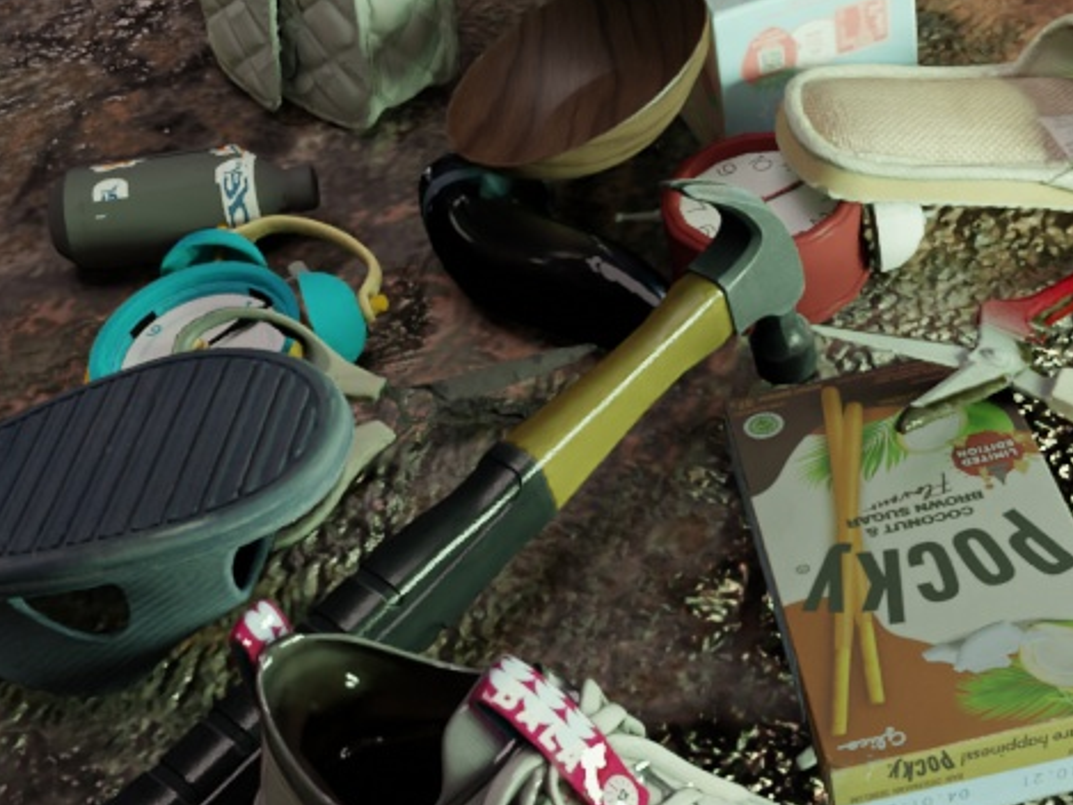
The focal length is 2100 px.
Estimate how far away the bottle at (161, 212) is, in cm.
90.1
